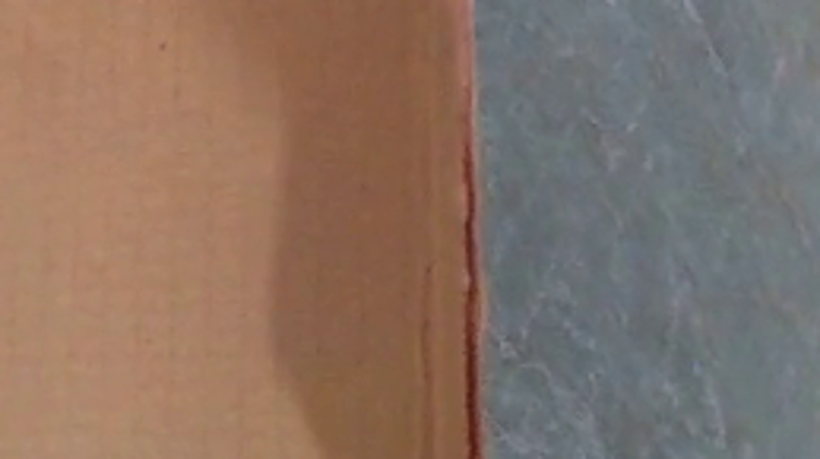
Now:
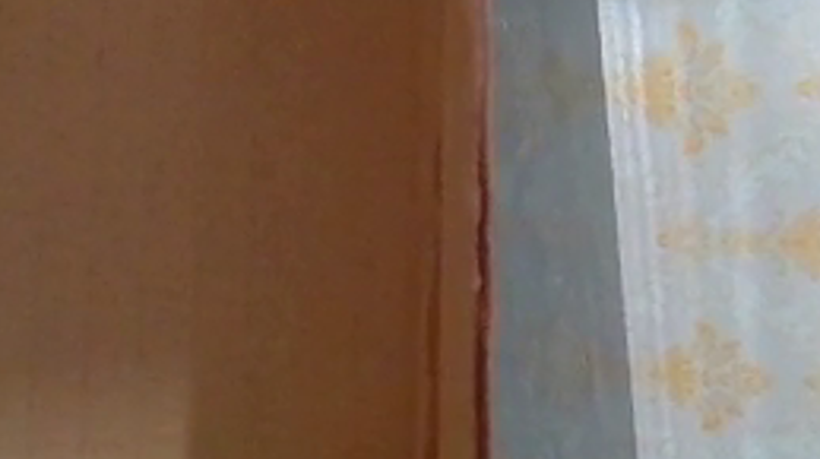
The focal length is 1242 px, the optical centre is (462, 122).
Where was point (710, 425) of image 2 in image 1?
out of view
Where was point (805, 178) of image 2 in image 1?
out of view
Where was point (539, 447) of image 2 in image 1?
out of view
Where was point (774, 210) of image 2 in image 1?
out of view
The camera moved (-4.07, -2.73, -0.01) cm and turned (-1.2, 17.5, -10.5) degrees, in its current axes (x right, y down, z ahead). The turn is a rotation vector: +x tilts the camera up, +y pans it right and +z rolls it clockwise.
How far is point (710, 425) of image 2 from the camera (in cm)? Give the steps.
In image 1: out of view, so can't triangulate
Depth ≈ 58.3 cm
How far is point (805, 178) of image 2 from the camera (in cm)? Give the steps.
In image 1: out of view, so can't triangulate
Depth ≈ 51.5 cm
